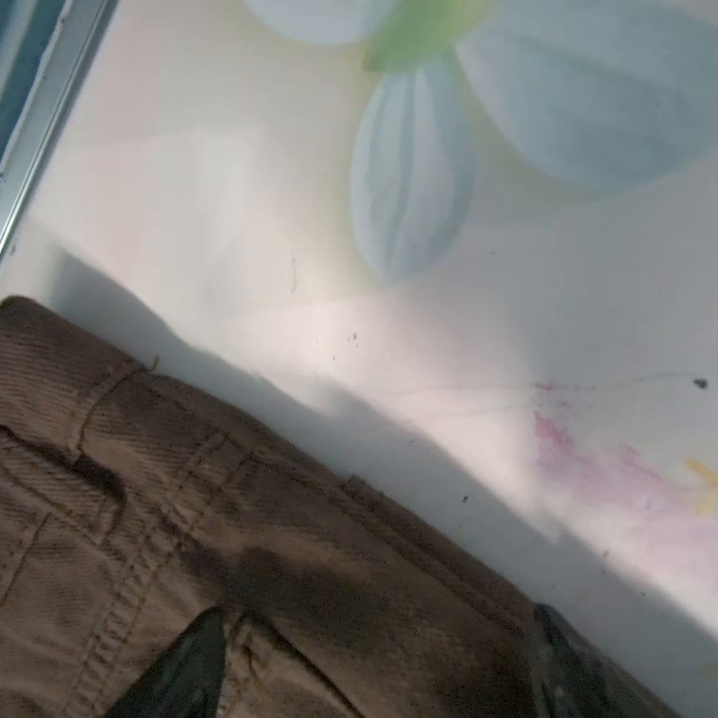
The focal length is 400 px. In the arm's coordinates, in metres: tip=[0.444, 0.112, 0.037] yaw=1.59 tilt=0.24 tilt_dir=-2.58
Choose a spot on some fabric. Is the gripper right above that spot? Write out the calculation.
Fabric: at (111, 507)
Where the gripper would land: (372, 610)
Gap right in the picture ≈ -0.069 m
Gap up in the picture ≈ 0.019 m
Picture right, in the arm's axes = (cos(yaw), sin(yaw)) = (cos(1.59), sin(1.59)) = (-0.019, 1.000)
Picture up, in the arm's axes = (-sin(yaw), cos(yaw)) = (-1.000, -0.019)
Move = gap right × picture right + gap up × picture up = -0.069 × (-0.019, 1.000) + 0.019 × (-1.000, -0.019) = (-0.018, -0.069) m
Target = tip + move = (0.444, 0.112) + (-0.018, -0.069) = (0.426, 0.043) m
Distance to move = √((-0.018)² + (-0.069)²) = 0.071 m
Lined up (within 0.02 m)? 0.071 ≥ 0.02, so no
